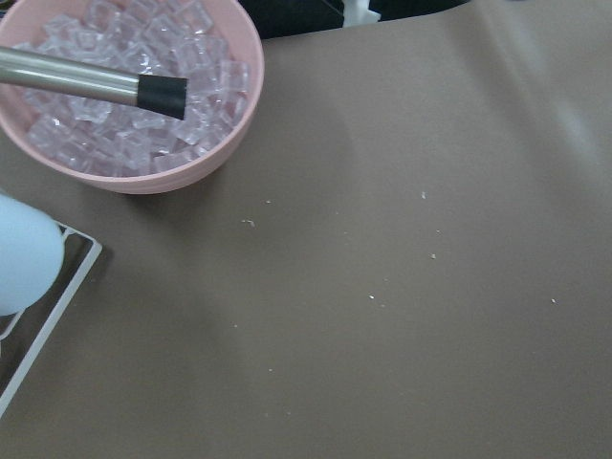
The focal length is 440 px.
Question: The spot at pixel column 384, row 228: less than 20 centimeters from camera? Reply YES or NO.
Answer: NO

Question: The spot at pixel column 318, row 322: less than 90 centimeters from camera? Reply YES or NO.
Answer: YES

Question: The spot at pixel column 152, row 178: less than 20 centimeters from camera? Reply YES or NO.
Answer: NO

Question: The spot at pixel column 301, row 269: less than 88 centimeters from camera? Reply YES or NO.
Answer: YES

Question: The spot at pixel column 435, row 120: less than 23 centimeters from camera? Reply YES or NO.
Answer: NO

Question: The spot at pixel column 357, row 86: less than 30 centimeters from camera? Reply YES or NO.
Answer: NO

